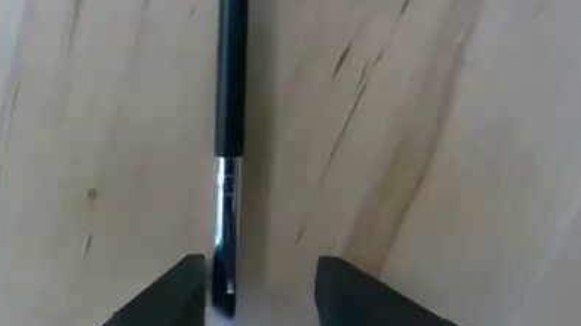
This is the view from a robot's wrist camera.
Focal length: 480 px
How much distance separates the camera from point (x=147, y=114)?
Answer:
9.8 centimeters
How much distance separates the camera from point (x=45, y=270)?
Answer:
10.2 centimeters
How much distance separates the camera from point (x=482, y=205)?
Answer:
10.4 centimeters
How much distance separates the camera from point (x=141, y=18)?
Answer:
9.5 centimeters
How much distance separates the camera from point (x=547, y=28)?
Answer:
9.9 centimeters
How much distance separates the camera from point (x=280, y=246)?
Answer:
10.4 centimeters
